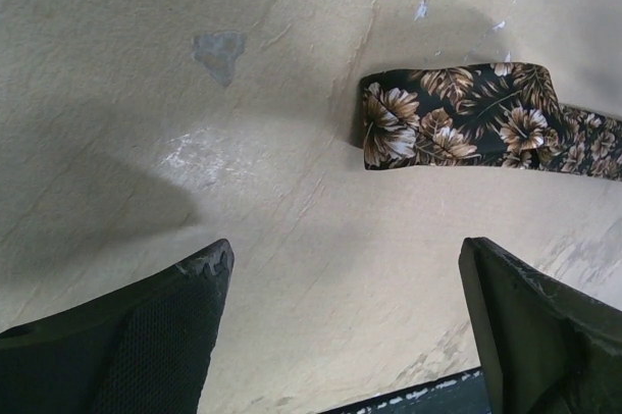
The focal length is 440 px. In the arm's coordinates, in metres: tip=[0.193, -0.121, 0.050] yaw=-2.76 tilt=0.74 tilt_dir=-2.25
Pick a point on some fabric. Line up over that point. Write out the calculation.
Fabric: pixel (471, 115)
Spot straight below the gripper: (292, 195)
Gap right in the image ≈ 0.058 m
Gap up in the image ≈ 0.033 m
Image right, in the arm's axes = (cos(yaw), sin(yaw)) = (cos(-2.76), sin(-2.76)) = (-0.928, -0.372)
Image up, in the arm's axes = (-sin(yaw), cos(yaw)) = (0.372, -0.928)
Move = gap right × image right + gap up × image up = 0.058 × (-0.928, -0.372) + 0.033 × (0.372, -0.928) = (-0.042, -0.052) m
Goal = tip + move = (0.193, -0.121) + (-0.042, -0.052) = (0.151, -0.173) m
Length of the move = √((-0.042)² + (-0.052)²) = 0.067 m
Lined up already (within 0.02 m)? 0.067 ≥ 0.02, so no
